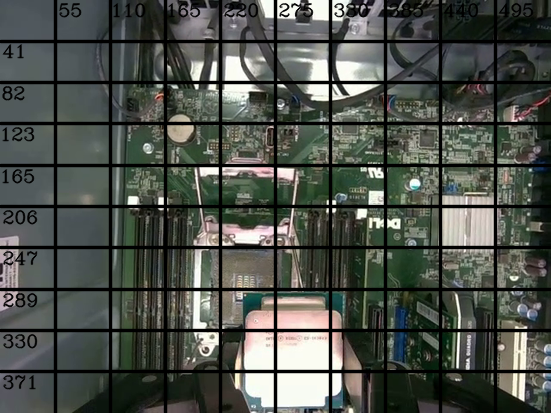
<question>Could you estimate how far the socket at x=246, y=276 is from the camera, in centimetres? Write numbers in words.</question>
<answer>Twenty-five centimetres</answer>
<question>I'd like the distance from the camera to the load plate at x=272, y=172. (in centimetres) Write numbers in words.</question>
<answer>Twenty centimetres</answer>
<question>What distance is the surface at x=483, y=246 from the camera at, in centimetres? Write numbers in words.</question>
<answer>Twenty-four centimetres</answer>
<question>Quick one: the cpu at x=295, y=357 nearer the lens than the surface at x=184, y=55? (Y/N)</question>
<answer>Y</answer>
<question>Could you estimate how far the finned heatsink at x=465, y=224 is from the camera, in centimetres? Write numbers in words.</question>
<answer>Twenty-four centimetres</answer>
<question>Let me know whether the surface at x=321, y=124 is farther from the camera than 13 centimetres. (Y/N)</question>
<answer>Y</answer>
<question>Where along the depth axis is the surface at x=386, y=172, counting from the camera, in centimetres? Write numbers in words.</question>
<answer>Twenty-five centimetres</answer>
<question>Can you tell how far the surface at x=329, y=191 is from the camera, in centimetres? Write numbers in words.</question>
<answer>Twenty-five centimetres</answer>
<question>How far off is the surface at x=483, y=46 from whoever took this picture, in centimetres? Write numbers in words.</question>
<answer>Twenty-four centimetres</answer>
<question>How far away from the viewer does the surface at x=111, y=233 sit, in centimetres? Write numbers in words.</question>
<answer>Twenty-four centimetres</answer>
